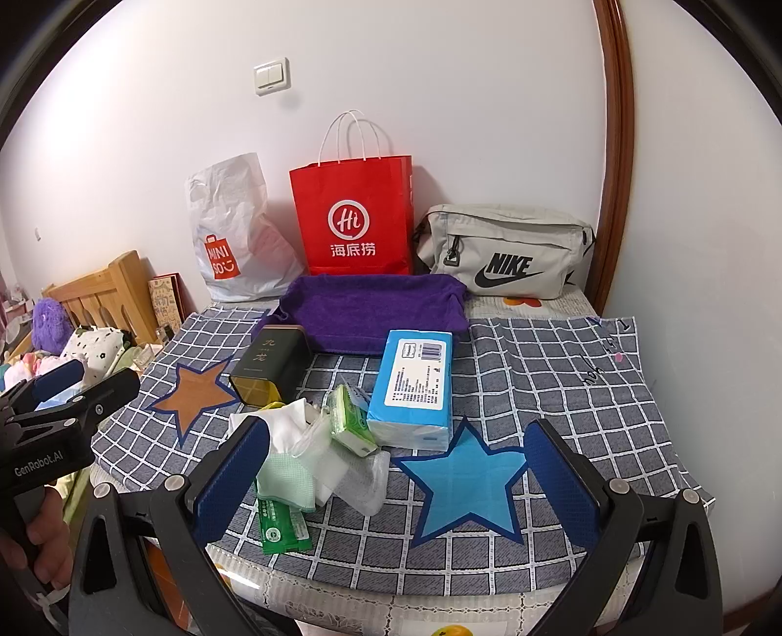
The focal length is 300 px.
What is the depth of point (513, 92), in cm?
46.3
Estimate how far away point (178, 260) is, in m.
0.780
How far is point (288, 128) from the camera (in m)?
0.552
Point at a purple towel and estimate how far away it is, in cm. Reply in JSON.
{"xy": [346, 314], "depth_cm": 56.7}
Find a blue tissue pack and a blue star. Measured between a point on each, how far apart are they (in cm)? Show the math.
Blue tissue pack: at (408, 414), depth ≈ 31.4 cm
Blue star: at (468, 482), depth ≈ 29.3 cm
Gap in the image plane ≈ 10.0 cm
Depth gap = 31.4 - 29.3 = 2.1 cm
Straight-line distance = sqrt(gap in the image plane^2 + depth gap^2) = sqrt(10.0^2 + 2.1^2) = 10.2 cm
